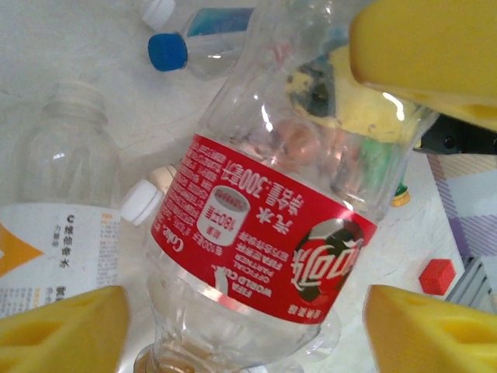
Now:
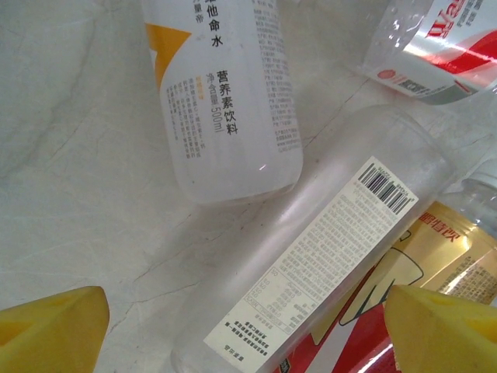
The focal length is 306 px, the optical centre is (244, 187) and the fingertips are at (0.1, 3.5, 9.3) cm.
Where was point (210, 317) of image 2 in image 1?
out of view
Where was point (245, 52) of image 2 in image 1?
[84, 273]
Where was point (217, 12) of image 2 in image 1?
[72, 242]
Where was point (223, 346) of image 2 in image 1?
out of view
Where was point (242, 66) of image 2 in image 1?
[80, 284]
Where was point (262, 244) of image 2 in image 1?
out of view
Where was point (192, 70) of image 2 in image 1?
[35, 281]
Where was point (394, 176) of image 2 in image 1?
out of view
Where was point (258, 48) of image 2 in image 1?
[96, 270]
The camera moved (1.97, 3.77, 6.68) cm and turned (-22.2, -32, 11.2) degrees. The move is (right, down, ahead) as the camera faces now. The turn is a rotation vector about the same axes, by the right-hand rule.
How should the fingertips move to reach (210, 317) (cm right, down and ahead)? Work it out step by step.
Match in image 1: out of view, so can't triangulate
Depth by eye ≈ 15.3 cm
Right of the camera = (x − centre x) × depth ÷ focal length = (210 − 244) × 15.3 ÷ 306 = -1.7 cm
Down from the camera = (y − centre y) × depth ÷ focal length = (317 − 187) × 15.3 ÷ 306 = 6.5 cm
Offset = (right, down, depth) − fingertips = (-1.7, 6.5, 15.3) − (0.1, 3.5, 9.3) = (-1.8, 3.0, 6.0) cm
Between the fingers? no
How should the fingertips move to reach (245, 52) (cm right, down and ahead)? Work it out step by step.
Match in image 1: (84, 273)
Lens distortion: small
Without the rotation = (84, 273) rotated by (22.2, 32, -11.2) degrees = (276, 157)
Shift in y = 157 − 52 = 105 px
Pixels from centre = 157 − 187 = -30 px
Depth = (focal length × move down − pixels from centre × move ahead) ÷ shift = (306 × 3.77 − (-30) × 6.68) ÷ 105 = (1153.62 − (-200.4)) ÷ 105 = 1354.02 ÷ 105 = 12.9 cm
Right of the camera = (x − centre x) × depth ÷ focal length = (245 − 244) × 12.9 ÷ 306 = 0.0 cm
Down from the camera = (y − centre y) × depth ÷ focal length = (52 − 187) × 12.9 ÷ 306 = -5.7 cm
Offset = (right, down, depth) − fingertips = (0.0, -5.7, 12.9) − (0.1, 3.5, 9.3) = (-0.1, -9.2, 3.6) cm
Between the fingers? no
